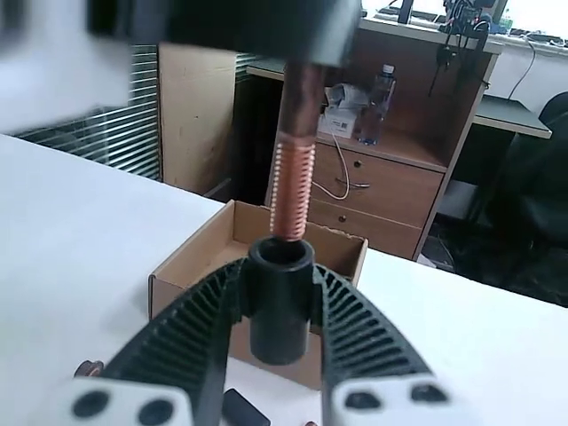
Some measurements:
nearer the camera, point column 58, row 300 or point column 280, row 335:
point column 280, row 335
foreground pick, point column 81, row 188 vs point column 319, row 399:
point column 319, row 399
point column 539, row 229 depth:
52.5 inches
